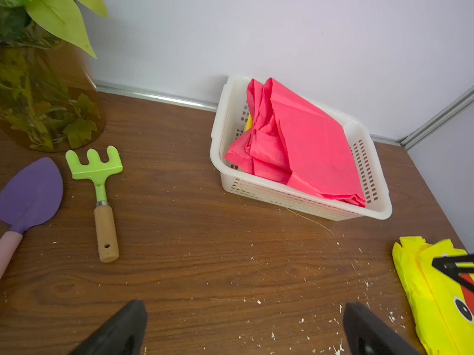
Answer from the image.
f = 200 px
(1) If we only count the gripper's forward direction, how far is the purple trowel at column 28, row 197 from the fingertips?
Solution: 8 inches.
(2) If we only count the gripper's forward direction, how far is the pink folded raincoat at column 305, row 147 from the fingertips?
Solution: 11 inches.
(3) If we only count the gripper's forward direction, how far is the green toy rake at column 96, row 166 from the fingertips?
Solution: 10 inches.
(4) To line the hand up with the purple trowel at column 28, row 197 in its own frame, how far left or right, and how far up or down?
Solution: Left by 13 inches / down by 2 inches.
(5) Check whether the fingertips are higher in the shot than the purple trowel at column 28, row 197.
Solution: No.
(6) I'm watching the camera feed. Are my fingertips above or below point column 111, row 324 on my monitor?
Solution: Above.
